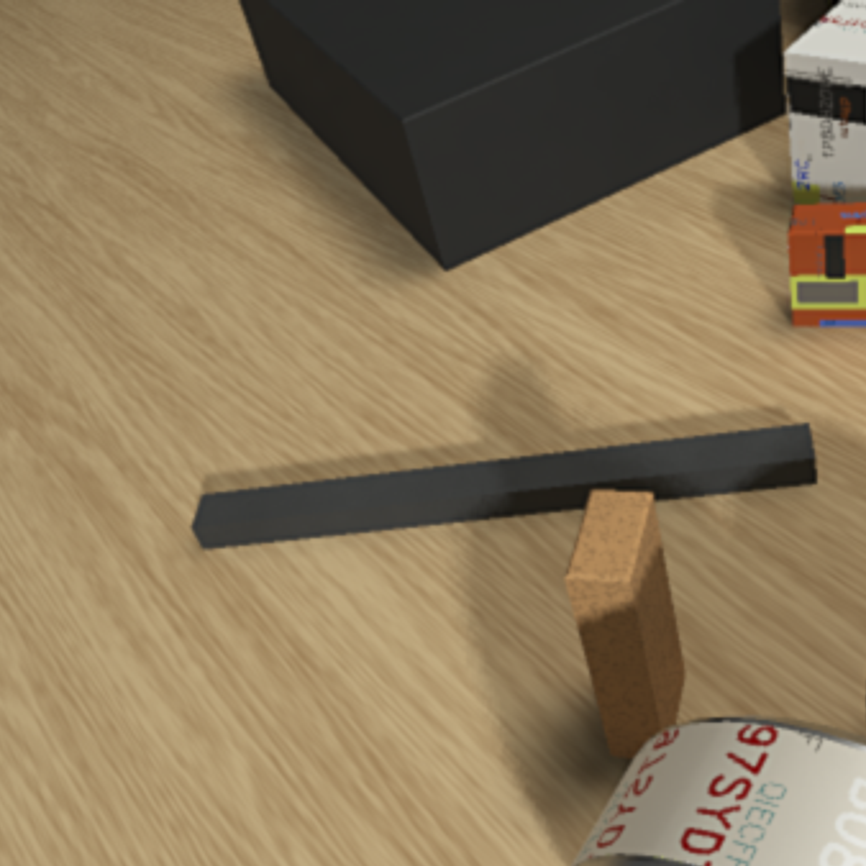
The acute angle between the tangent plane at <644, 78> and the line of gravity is 0°.
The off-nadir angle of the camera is 51°.
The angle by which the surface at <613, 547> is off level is 0°.
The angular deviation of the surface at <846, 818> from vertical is 84°.
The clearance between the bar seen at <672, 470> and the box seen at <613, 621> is 57 mm.
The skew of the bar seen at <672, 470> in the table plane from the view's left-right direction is 6°.
